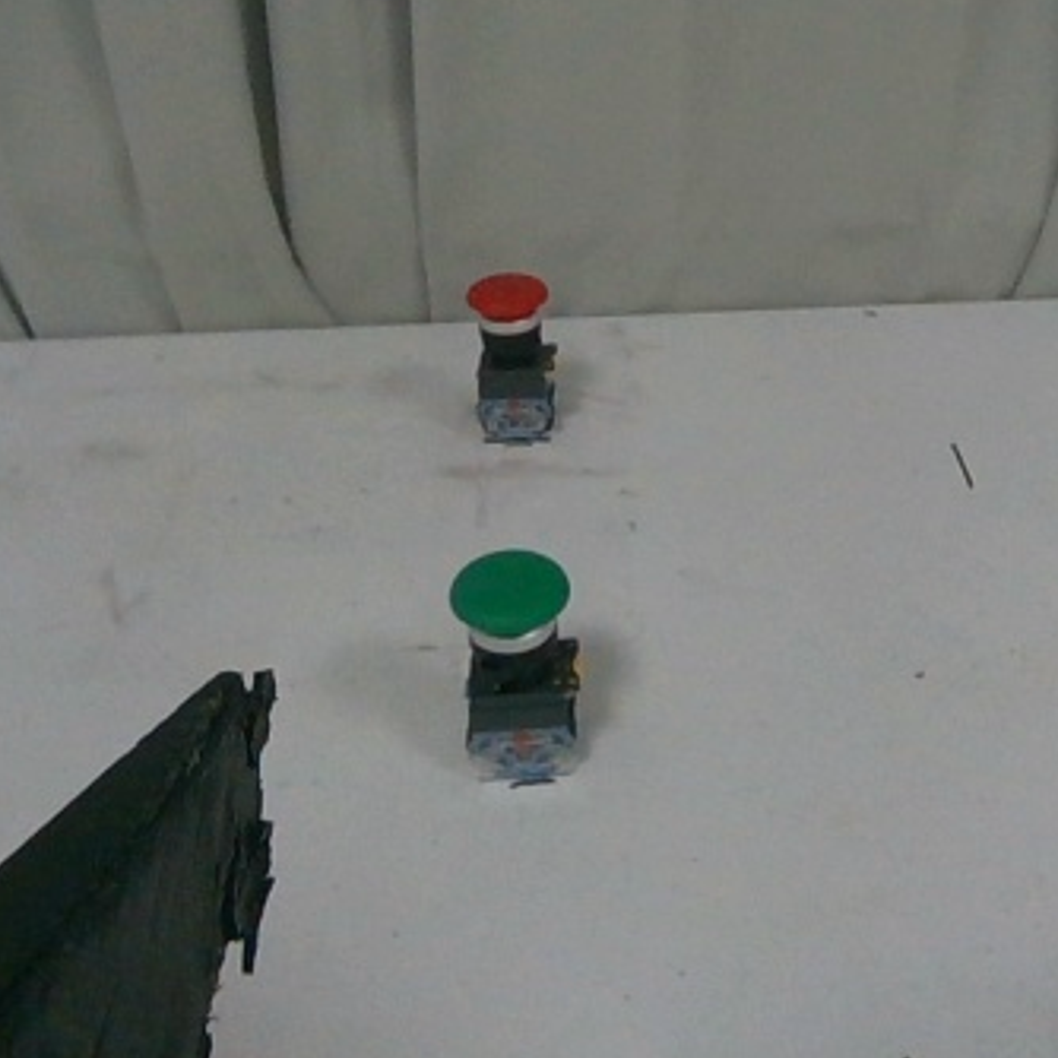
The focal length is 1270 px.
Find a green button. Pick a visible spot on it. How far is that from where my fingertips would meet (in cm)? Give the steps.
Where the fingertips would meet: at (724, 678), depth ≈ 10.0 cm
Green button: at (511, 593), depth ≈ 40.1 cm
Forward = object depth − fingertip depth = 40.1 − 10.0 = 30.1 cm
Right of the fingertips ≈ -4.4 cm
Down from the fingertips ≈ 4.0 cm
Distance = √(forward² + right² + down²) = √(30.1² + (-4.4)² + 4.0²) = 30.7 cm
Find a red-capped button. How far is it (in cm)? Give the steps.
Position in the image: (505, 299)
Edge pixels: (467, 297), (546, 297)
Size in pixels = 546 − 467 = 79 px
Real size ≈ 3.7 cm
Depth = focal length × real size ÷ size in pixels = 1270 × 3.7 ÷ 79 = 59.5 cm
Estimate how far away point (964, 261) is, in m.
0.70
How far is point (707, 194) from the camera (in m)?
0.67
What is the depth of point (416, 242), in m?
0.69
